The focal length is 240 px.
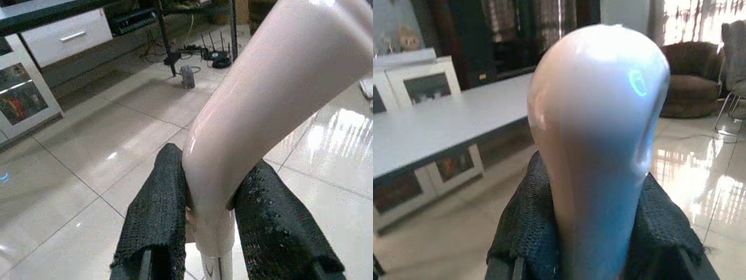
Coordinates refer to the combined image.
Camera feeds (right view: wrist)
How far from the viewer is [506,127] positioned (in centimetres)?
67.1

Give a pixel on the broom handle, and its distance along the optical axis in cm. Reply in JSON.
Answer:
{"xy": [597, 105], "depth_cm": 5.2}

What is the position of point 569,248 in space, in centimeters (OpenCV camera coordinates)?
(0.2, 2.8, 6.2)

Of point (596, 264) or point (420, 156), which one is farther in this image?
point (420, 156)

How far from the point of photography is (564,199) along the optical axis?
2.21 inches

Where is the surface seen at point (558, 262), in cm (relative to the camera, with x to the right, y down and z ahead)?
(-0.1, 3.3, 6.5)

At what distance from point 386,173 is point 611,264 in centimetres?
55.3

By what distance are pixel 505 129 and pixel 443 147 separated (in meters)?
0.165

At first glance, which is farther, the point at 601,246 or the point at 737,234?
the point at 737,234

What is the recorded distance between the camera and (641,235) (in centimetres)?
6.1

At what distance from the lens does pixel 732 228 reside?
1.039m

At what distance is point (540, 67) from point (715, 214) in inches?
52.13

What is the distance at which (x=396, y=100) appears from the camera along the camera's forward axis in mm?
1154

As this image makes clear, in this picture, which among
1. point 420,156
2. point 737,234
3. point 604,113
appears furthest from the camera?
point 737,234

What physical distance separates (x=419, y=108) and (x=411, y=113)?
5.4 cm

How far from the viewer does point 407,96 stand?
1184 mm

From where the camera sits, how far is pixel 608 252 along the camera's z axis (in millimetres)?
61

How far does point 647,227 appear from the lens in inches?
2.37
